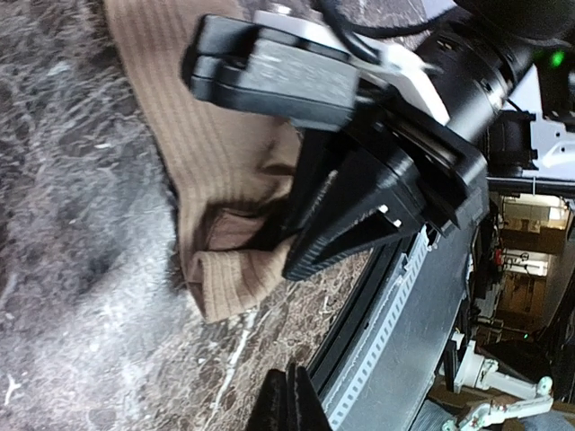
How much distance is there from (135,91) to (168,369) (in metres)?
0.14

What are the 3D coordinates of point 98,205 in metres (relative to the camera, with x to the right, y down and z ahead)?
(-0.078, -0.005, 0.117)

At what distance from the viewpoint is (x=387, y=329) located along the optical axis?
0.33 meters

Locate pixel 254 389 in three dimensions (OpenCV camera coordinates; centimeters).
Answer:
(-1.7, 12.1, 19.3)

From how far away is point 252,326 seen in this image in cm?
18.7

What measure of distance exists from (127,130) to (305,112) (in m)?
0.08

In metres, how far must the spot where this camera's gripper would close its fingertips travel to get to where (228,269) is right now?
0.07

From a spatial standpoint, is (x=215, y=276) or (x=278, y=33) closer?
(x=278, y=33)

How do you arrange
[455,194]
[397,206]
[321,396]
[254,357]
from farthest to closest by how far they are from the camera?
[321,396] > [254,357] > [397,206] > [455,194]

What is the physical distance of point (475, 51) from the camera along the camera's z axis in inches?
4.43

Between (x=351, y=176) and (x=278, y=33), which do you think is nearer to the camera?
(x=278, y=33)

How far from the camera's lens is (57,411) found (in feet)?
0.33

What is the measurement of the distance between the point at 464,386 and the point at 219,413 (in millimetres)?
979

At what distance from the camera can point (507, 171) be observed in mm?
323

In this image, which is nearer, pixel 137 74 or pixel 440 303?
pixel 137 74

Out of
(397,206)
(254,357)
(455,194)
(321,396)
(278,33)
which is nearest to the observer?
(278,33)

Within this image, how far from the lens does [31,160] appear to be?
94mm

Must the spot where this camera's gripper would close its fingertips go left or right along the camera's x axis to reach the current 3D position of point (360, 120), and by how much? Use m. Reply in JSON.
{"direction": "right", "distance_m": 0.034}

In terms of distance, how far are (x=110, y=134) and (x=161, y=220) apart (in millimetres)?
47

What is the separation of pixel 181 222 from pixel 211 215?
1.6 cm

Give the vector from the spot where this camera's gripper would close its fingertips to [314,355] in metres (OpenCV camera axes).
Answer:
(0.026, 0.061, 0.146)

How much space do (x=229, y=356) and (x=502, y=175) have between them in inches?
15.52

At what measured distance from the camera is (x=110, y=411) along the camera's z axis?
121 mm

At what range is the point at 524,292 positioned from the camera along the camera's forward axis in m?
3.33

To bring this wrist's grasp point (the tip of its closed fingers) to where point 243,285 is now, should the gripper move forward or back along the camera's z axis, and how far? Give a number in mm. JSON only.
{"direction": "forward", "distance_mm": 61}

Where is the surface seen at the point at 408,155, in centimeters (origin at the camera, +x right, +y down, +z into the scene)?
(5.2, -2.5, 11.7)

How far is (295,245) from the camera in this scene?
15.5 cm
